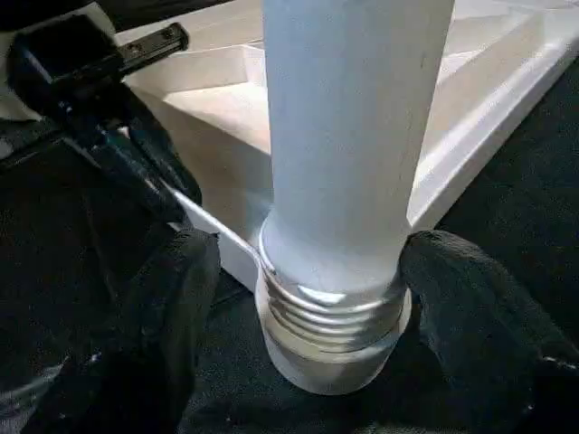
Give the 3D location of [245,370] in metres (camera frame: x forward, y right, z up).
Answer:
(0.148, -0.018, -0.063)

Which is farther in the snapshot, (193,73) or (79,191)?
(193,73)

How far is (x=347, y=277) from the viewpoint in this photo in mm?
101

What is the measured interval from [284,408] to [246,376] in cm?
2.0

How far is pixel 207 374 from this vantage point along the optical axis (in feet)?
0.482

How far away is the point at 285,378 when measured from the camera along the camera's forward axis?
143 mm

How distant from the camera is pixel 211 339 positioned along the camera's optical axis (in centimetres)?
15.8

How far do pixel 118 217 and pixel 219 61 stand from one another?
0.652 feet

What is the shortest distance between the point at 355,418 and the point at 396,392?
2.0 cm

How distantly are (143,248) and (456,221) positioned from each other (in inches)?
7.15

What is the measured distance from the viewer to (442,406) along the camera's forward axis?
13.5 cm

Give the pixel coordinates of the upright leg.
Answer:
[353,136]

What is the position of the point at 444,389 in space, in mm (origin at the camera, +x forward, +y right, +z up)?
(140, 61, -67)

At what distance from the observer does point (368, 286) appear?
0.335ft

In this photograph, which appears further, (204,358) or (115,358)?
(204,358)

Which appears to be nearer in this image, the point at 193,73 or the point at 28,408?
the point at 28,408

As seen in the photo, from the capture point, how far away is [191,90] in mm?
341

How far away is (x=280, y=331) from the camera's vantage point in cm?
12.2
